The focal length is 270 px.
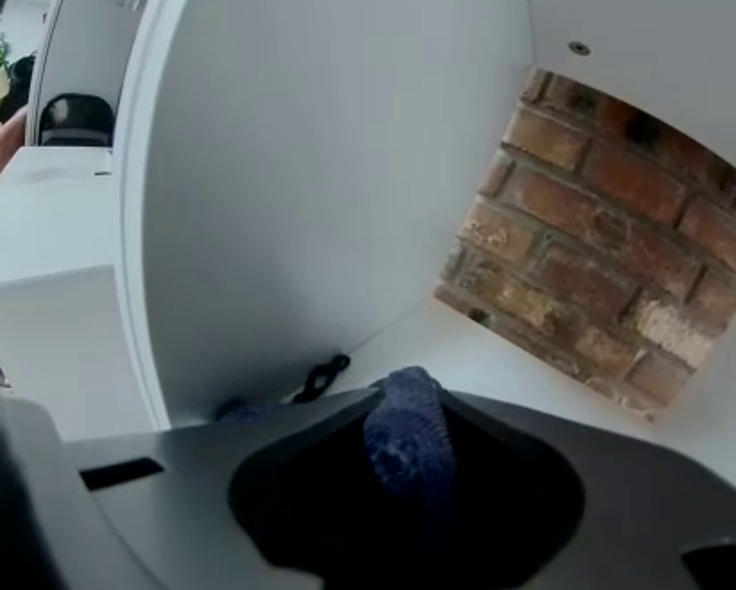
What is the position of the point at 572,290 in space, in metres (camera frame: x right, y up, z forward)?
(0.221, -0.001, 0.243)

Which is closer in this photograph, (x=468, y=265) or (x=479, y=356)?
(x=479, y=356)

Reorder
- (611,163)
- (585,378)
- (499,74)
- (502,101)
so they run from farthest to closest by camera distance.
1. (585,378)
2. (611,163)
3. (502,101)
4. (499,74)

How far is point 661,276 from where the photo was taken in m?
0.18

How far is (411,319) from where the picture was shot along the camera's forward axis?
20.9 centimetres

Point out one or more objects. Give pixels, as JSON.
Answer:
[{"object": "shelf", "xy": [538, 376]}]

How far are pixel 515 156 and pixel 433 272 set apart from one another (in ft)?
0.55

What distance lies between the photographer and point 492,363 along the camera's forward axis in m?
0.19

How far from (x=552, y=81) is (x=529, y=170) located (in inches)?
4.14

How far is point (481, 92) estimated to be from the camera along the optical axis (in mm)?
110

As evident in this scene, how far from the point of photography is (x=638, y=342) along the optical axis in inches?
8.29

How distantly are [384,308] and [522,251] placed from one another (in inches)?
7.55

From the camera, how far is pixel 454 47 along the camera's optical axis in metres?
0.07

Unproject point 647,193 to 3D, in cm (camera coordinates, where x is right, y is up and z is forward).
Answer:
(27.5, 9.4, 16.8)

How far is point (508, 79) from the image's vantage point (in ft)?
0.40

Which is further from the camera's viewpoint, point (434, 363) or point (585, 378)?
point (585, 378)

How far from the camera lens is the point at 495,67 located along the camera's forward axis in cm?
10.3

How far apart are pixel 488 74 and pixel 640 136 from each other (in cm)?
21.6
